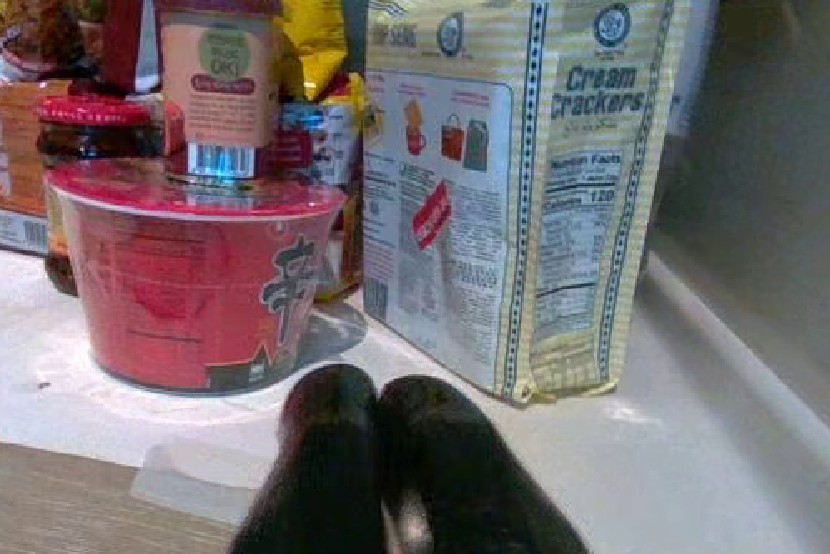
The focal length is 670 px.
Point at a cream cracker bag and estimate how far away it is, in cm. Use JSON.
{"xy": [528, 173], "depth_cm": 26.9}
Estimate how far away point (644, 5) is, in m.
0.25
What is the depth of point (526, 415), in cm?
31.2
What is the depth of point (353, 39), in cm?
39.6
